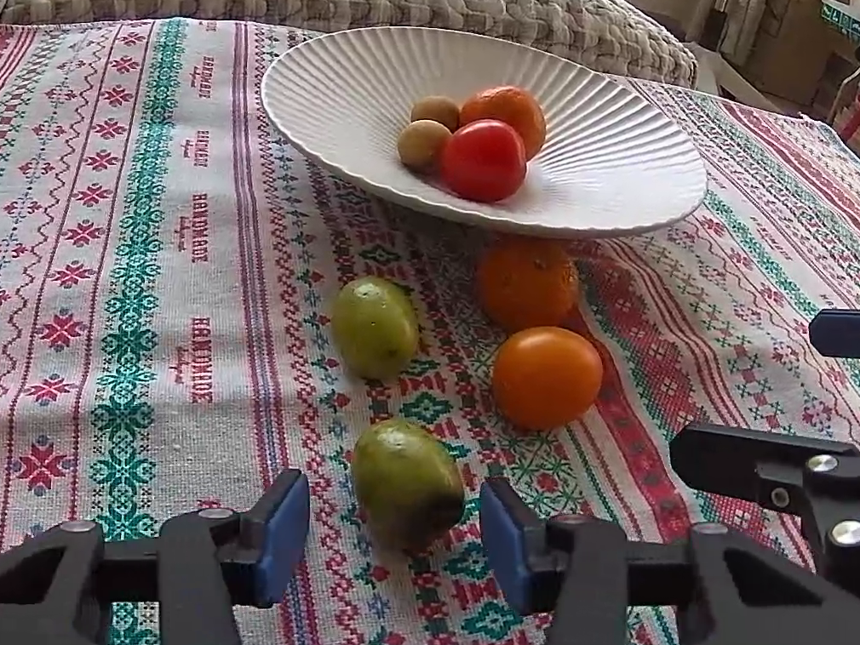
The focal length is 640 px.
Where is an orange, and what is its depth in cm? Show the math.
Position in the image: (529, 279)
Edge pixels: (477, 289), (577, 274)
Span in the image = sqrt((577 - 477)^2 + (289 - 274)^2) = 101 px
Physical span ≈ 3.7 cm
Depth = focal length * physical span / span in the image = 640 * 3.7 / 101 = 23.4 cm
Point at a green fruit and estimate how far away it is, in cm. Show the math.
Position in the image: (405, 479)
Edge pixels: (383, 422), (430, 544)
Span in the image = sqrt((430 - 383)^2 + (544 - 422)^2) = 131 px
Physical span ≈ 3.4 cm
Depth = focal length * physical span / span in the image = 640 * 3.4 / 131 = 16.6 cm
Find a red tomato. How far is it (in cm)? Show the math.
Position in the image: (486, 156)
Edge pixels: (440, 161), (526, 161)
Span in the image = 526 - 440 = 86 px
Physical span ≈ 3.8 cm
Depth = focal length * physical span / span in the image = 640 * 3.8 / 86 = 28.3 cm
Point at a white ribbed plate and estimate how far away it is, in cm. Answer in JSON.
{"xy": [618, 168], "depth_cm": 29.3}
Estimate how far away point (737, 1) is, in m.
1.404
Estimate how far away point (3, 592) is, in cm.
7.3
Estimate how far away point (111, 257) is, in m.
0.224
